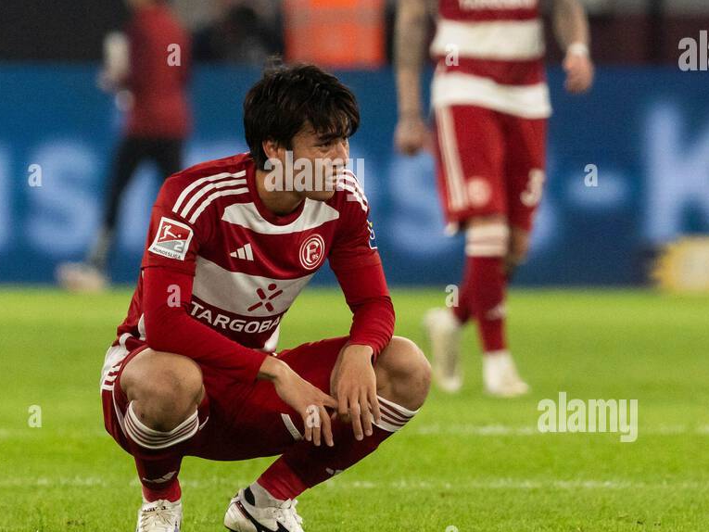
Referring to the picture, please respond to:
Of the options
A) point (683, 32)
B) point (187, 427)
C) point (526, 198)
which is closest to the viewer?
point (187, 427)

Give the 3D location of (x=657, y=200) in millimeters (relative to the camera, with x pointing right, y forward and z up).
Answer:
(2193, 17393, 473)

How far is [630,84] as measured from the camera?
17.5 m

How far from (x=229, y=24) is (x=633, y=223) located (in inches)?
137

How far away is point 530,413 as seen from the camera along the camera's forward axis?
9369mm

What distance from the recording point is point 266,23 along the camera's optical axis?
60.9ft

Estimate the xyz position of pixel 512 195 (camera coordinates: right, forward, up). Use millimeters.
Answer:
(671, 10228, 302)

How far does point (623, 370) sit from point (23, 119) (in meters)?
7.16

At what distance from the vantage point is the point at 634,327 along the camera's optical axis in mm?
14157

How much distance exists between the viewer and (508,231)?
10.3 meters

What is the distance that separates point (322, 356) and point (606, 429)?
3067 mm

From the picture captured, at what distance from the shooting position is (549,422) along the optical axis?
9.06 meters

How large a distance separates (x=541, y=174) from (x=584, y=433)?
1760 millimetres

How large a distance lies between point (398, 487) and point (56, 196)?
10.3 metres

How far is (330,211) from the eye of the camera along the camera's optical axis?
5877 mm

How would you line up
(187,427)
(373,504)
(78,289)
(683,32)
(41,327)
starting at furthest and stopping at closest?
1. (683,32)
2. (78,289)
3. (41,327)
4. (373,504)
5. (187,427)

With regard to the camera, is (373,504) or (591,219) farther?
(591,219)

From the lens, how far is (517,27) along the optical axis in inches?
398

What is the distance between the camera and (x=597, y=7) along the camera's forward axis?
22186mm

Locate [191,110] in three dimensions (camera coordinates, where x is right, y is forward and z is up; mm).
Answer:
(-1201, 17635, 1143)

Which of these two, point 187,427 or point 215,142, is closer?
point 187,427

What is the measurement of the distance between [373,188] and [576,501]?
10.3 metres

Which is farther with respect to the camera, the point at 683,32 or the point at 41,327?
the point at 683,32
